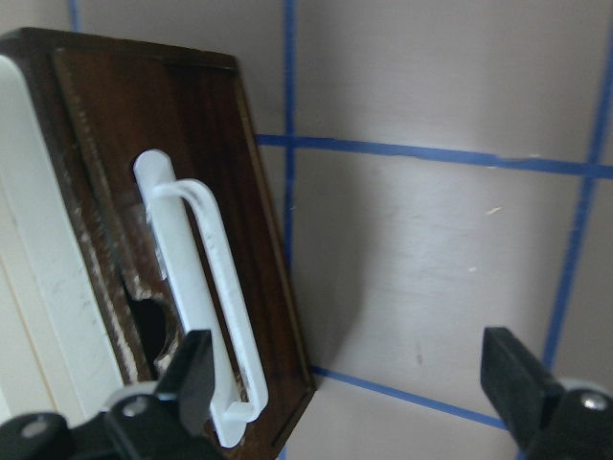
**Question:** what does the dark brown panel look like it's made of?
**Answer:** Dark stained wood

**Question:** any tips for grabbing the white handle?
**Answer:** Close the fingers around the raised bar and pull gently, keeping clear of the base plate.

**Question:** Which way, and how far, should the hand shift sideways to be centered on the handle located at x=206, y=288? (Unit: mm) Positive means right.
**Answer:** -86

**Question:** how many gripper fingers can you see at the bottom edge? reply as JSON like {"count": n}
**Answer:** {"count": 2}

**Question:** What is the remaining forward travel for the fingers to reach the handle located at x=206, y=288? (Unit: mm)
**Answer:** 133

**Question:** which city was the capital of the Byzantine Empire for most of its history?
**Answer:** Constantinople

